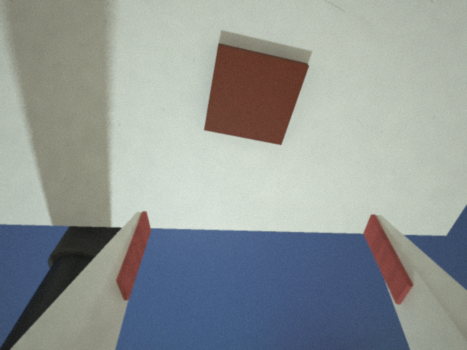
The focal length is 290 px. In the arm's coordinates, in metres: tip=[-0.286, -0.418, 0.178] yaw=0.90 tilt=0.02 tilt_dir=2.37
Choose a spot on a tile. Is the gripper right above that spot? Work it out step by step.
Tile: pixel (253, 94)
Going straight down, the gripper lands at: (246, 91)
Gap right in the picture: about 0.006 m
Gap up in the picture: about -0.003 m
Picture right, in the arm's axes = (cos(yaw), sin(yaw)) = (cos(0.90), sin(0.90)) = (0.622, 0.783)
Picture up, in the arm's axes = (-sin(yaw), cos(yaw)) = (-0.783, 0.622)
Move = gap right * picture right + gap up * picture up = 0.006 * (0.622, 0.783) + (-0.003) * (-0.783, 0.622) = (0.006, 0.003) m
Target = tip + move = (-0.286, -0.418) + (0.006, 0.003) = (-0.280, -0.415) m
Distance to move = sqrt(0.006^2 + 0.003^2) = 0.007 m
Lined up (within 0.02 m)? 0.007 < 0.02, so yes
